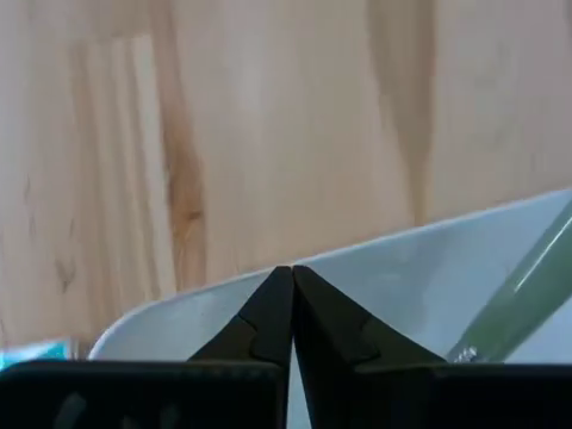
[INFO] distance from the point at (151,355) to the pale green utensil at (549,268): 7 inches
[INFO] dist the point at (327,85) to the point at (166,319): 5 inches
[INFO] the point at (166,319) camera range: 6 inches
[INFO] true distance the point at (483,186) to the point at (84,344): 7 inches
